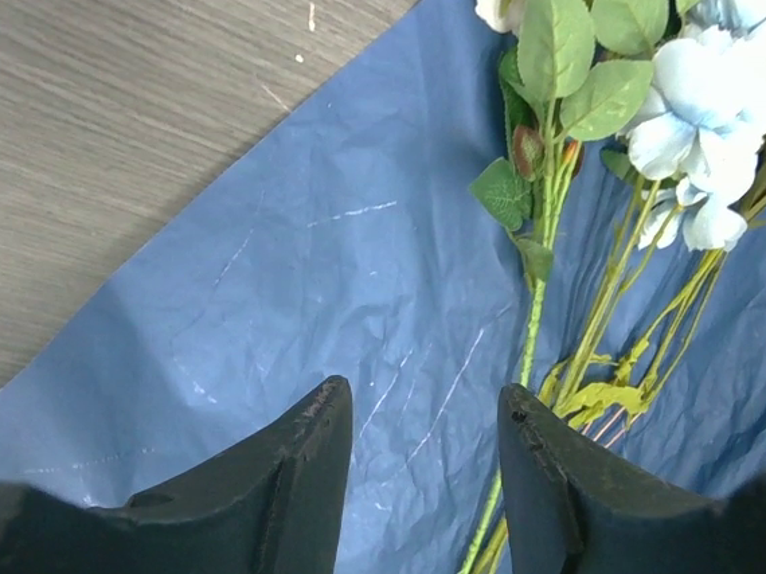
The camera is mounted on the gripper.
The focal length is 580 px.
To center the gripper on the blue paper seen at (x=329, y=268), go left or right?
The blue paper seen at (x=329, y=268)? left.
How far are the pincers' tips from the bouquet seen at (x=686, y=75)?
About 185 millimetres from the bouquet seen at (x=686, y=75).
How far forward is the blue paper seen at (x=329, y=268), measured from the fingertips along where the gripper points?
113 millimetres along the approach axis.
